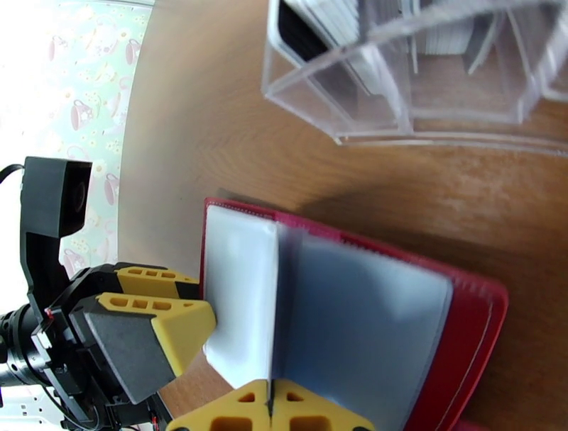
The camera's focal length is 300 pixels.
Check: the spot at 498,175 nearer than 9.8 centimeters to camera? Yes or no?
=> yes
How much extra depth does the spot at 124,191 have over the spot at 196,227 (centimetres)?
=> about 24.5 centimeters
Measure how much further back the spot at 217,141 is relative to the spot at 281,202. Measure in centimetres.
=> about 4.6 centimeters
